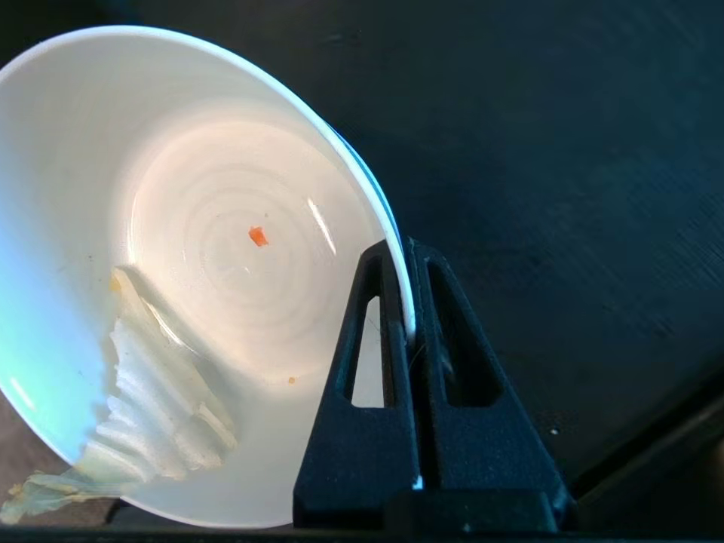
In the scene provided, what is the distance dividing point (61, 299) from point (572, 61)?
252 mm

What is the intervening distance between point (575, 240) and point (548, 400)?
0.087 meters

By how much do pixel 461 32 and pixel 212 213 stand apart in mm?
167

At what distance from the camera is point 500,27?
0.250 m

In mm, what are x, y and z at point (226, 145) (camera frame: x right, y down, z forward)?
(-45, -42, 164)

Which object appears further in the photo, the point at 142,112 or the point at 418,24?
the point at 418,24

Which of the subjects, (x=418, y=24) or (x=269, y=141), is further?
(x=418, y=24)

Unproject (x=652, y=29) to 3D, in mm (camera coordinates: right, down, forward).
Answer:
(141, -118, 237)

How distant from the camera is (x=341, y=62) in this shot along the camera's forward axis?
0.266 meters

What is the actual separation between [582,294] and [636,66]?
0.379ft

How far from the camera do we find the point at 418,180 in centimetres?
26.4

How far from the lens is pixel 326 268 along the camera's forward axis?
0.169 meters

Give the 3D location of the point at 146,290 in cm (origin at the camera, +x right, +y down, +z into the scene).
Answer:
(-8.1, 0.7, 18.4)

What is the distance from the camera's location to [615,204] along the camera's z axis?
24.7 centimetres

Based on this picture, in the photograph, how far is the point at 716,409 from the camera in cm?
24.7

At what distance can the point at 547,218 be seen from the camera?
0.254 metres

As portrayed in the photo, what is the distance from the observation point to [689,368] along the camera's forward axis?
0.247 m

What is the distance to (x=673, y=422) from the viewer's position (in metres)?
0.251

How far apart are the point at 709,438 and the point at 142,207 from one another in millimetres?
290

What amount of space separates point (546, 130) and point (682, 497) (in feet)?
0.673

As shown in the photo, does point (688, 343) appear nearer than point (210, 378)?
No
